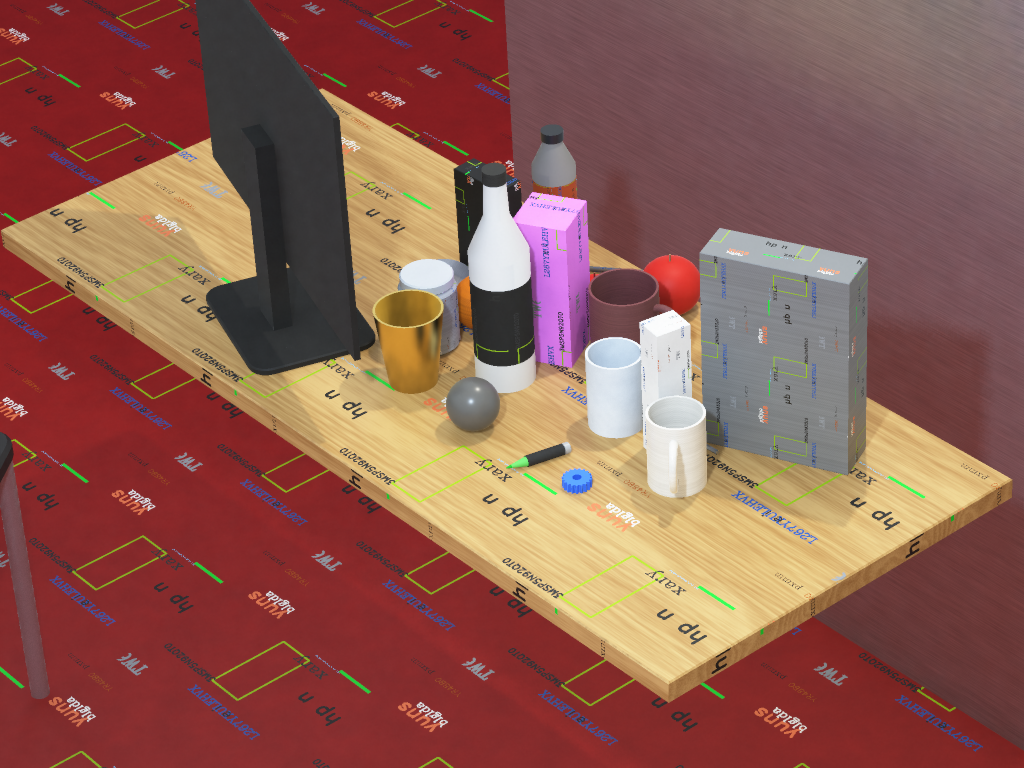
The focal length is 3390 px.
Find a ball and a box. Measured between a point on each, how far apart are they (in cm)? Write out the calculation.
Ball: at (473, 404), depth ≈ 411.2 cm
Box: at (558, 275), depth ≈ 418.8 cm
Difference across the image ≈ 19.0 cm
Depth difference = 418.8 − 411.2 = 7.6 cm
Straight-line distance = √(difference across the image² + depth difference²) = √(19.0² + 7.6²) = 20.5 cm
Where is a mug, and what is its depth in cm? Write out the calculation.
Position in the image: (614, 387)
Edge pixels: (612, 337), (615, 437)
Size in pixels = √((615 − 612)² + (437 − 337)²) = 100 px
True size ≈ 12.2 cm
Distance = focal length × true size ÷ size in pixels = 3390 × 12.2 ÷ 100 = 413.6 cm
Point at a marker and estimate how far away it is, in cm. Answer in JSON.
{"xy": [542, 455], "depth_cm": 408.6}
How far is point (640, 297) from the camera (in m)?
4.276
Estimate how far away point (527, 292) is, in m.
4.161
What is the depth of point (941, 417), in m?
4.661
